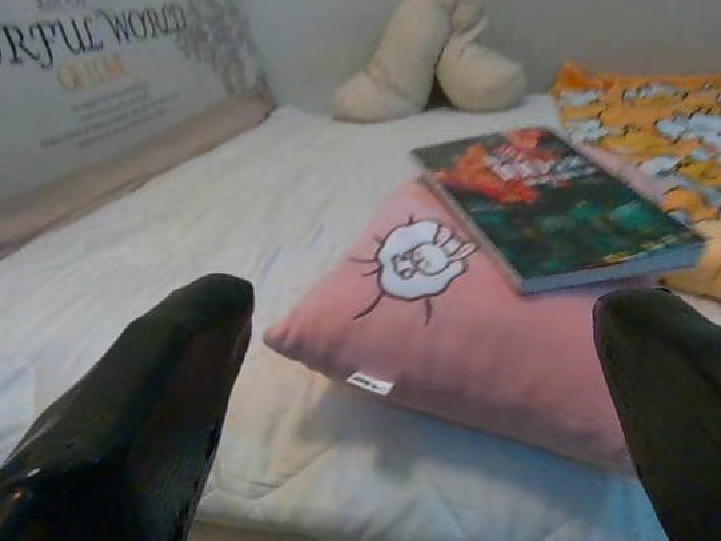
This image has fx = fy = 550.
- the book at pixel (x=549, y=203) observed depth: 40 cm.
- front-most of point (x=615, y=467), point (x=539, y=152): Point (x=615, y=467).
- point (x=473, y=383) distance to camera: 33 cm.
- range to point (x=91, y=251): 78 cm.
